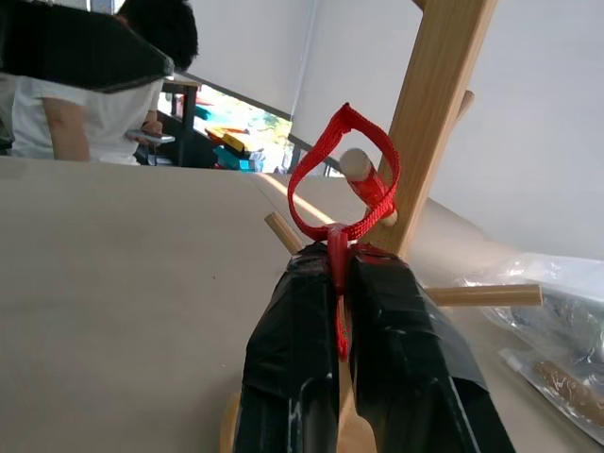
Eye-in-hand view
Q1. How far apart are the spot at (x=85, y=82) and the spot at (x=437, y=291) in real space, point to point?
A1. Roughly 15.7 cm.

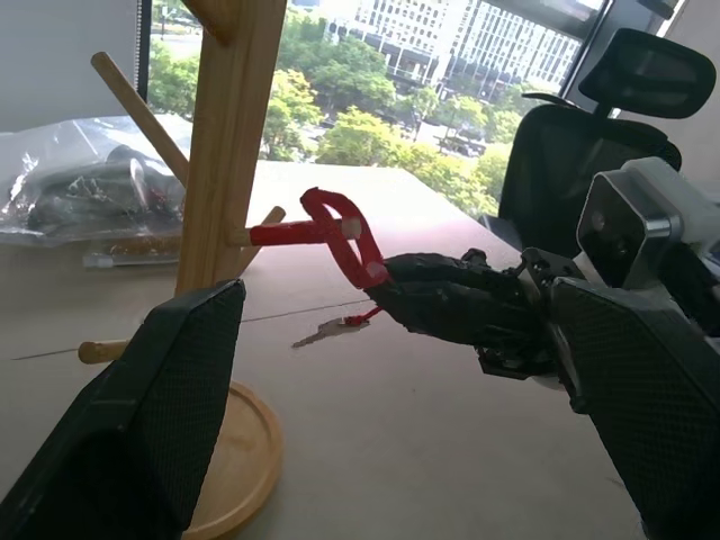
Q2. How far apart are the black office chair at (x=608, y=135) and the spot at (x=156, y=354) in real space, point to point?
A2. Roughly 108.3 cm.

